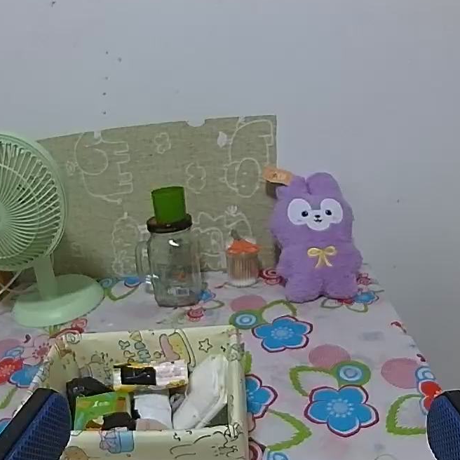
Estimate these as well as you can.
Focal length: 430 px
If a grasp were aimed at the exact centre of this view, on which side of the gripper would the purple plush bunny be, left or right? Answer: Right.
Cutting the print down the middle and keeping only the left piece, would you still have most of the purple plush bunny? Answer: No.
